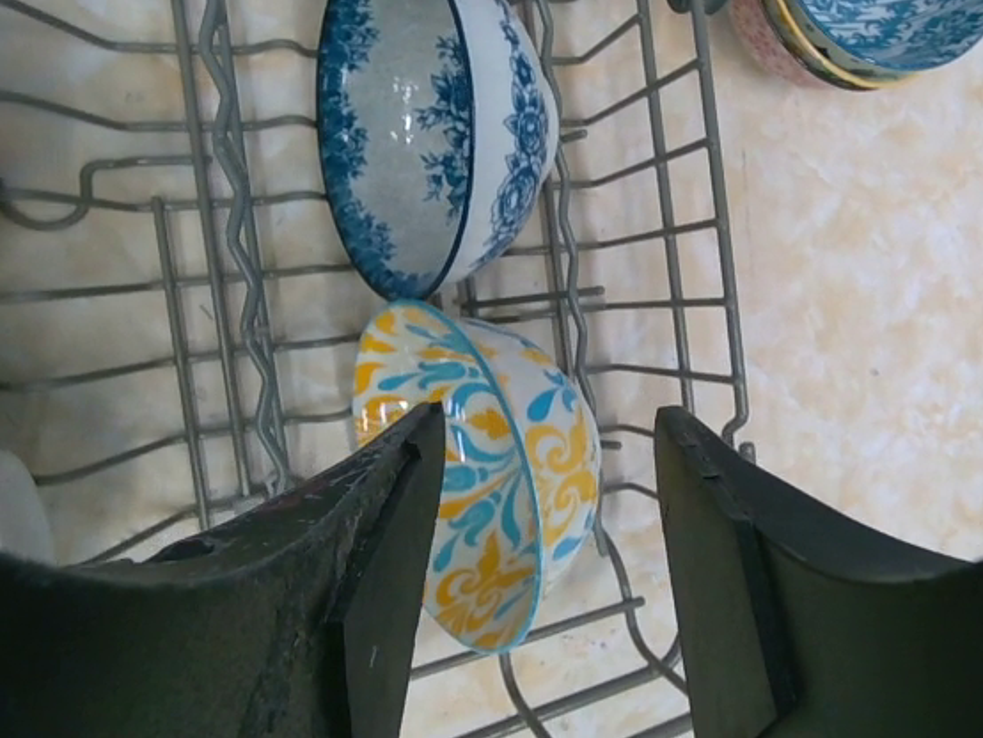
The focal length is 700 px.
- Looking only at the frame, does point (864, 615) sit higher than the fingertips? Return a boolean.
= False
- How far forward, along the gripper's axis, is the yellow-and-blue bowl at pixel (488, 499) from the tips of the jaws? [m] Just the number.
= 0.049
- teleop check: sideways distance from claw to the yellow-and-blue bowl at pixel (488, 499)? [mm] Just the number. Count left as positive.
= 29
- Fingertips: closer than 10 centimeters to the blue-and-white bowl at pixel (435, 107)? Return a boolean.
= False
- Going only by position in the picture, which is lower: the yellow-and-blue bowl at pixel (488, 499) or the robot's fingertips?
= The yellow-and-blue bowl at pixel (488, 499)
